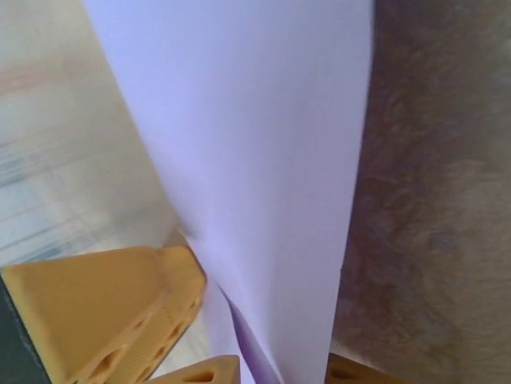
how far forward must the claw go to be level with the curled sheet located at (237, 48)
0.017 meters
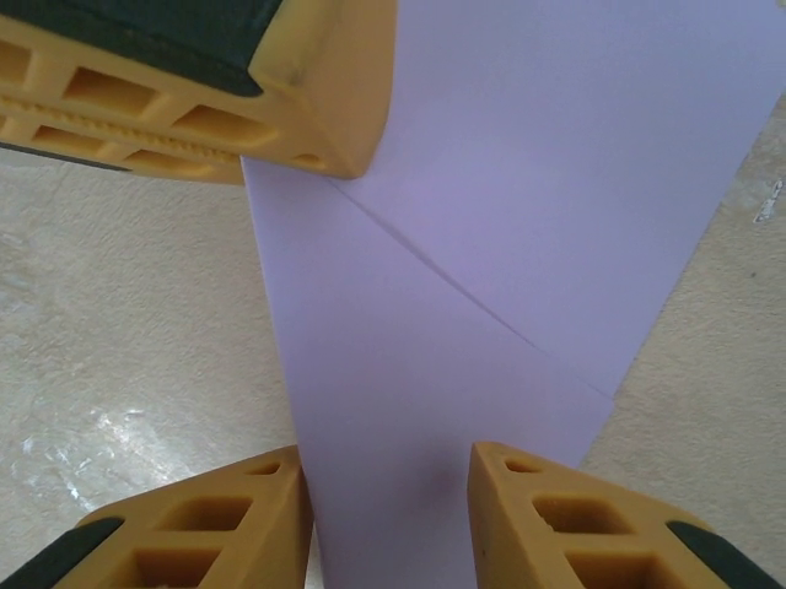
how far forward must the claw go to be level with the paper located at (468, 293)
0.028 meters
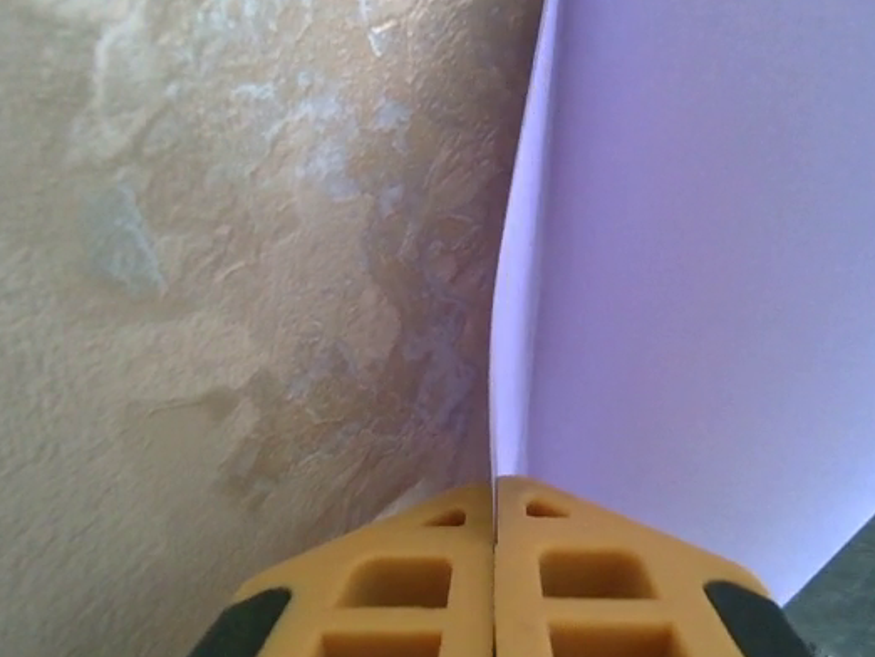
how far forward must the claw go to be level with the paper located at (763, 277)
0.021 meters
